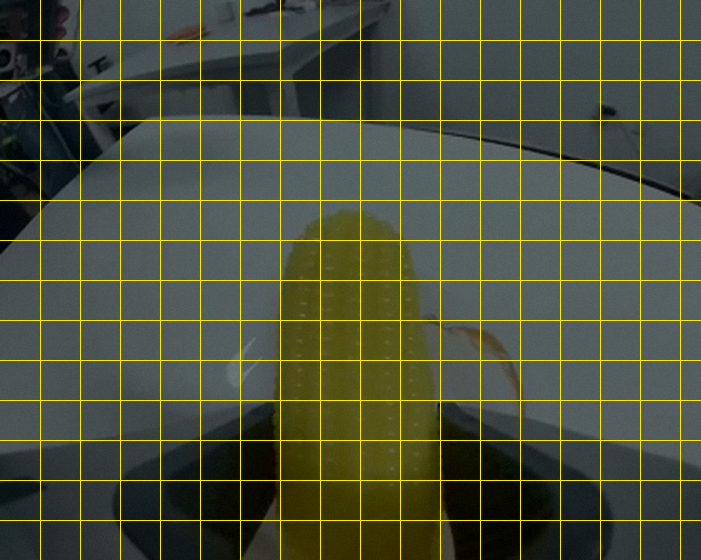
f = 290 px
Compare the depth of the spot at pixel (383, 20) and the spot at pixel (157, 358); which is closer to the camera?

The spot at pixel (157, 358)

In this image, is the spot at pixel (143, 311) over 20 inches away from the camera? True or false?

False

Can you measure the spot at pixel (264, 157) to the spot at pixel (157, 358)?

7.7 inches

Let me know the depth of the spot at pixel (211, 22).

43.6 inches

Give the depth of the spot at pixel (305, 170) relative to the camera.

9.7 inches

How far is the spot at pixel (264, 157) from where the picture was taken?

10.3 inches

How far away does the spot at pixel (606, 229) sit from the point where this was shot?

7.4 inches

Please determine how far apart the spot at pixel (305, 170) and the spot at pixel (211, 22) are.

64.1 inches

